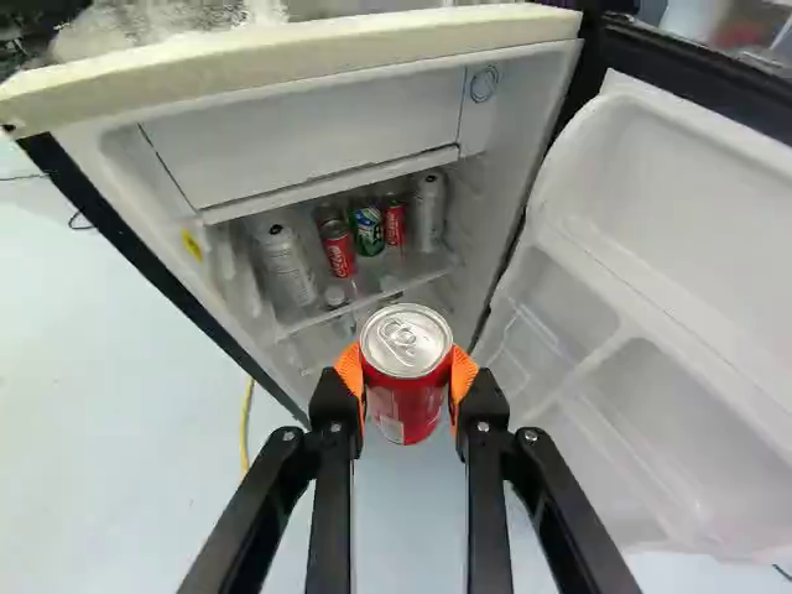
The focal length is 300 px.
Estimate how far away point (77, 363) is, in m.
0.907
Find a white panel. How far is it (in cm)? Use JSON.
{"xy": [303, 137], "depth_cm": 30.3}
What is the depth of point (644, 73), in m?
0.239
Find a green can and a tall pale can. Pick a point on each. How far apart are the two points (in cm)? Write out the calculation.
Green can: pixel (369, 230), depth ≈ 57.4 cm
Tall pale can: pixel (287, 265), depth ≈ 47.1 cm
Offset across the image ≈ 14.3 cm
Depth offset = 57.4 - 47.1 = 10.3 cm
Distance = √(offset across the image² + depth offset²) = √(14.3² + 10.3²) = 17.6 cm
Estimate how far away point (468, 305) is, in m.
0.660
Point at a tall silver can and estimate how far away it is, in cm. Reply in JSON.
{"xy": [430, 210], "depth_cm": 55.5}
